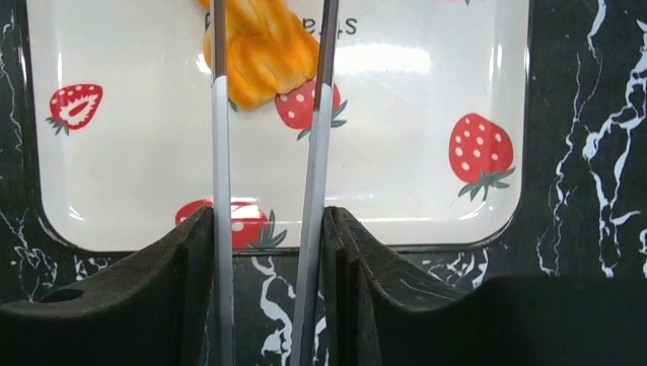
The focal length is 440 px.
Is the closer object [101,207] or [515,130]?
[101,207]

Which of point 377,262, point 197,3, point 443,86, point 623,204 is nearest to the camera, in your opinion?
point 377,262

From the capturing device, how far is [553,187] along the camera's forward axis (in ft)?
1.140

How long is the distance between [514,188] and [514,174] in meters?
0.010

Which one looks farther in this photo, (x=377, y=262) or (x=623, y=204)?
(x=623, y=204)

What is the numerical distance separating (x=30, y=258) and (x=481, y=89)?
0.357 m

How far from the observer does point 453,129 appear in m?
0.331

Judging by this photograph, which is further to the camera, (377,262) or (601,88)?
(601,88)

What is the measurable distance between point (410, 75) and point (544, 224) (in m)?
0.157

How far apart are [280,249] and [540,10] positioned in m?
0.259

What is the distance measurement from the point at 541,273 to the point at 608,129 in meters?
0.121

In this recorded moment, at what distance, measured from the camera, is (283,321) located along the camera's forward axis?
343 millimetres

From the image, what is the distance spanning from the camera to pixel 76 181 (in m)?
0.306

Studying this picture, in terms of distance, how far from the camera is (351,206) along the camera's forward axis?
1.089ft

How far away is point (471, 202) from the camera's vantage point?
0.341m

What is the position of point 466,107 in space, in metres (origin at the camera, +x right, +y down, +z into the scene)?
(0.105, -0.056, 0.329)

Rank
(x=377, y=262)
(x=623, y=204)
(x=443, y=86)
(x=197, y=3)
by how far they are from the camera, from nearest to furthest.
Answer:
1. (x=377, y=262)
2. (x=197, y=3)
3. (x=443, y=86)
4. (x=623, y=204)

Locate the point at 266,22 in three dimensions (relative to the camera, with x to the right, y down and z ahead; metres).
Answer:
(-0.038, -0.104, 0.280)

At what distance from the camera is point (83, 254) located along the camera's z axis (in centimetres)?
31.8

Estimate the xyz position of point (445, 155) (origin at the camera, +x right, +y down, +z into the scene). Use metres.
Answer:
(0.090, -0.021, 0.333)

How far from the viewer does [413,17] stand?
314 mm

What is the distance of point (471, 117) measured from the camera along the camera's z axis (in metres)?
0.330

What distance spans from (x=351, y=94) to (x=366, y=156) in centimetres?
4.7
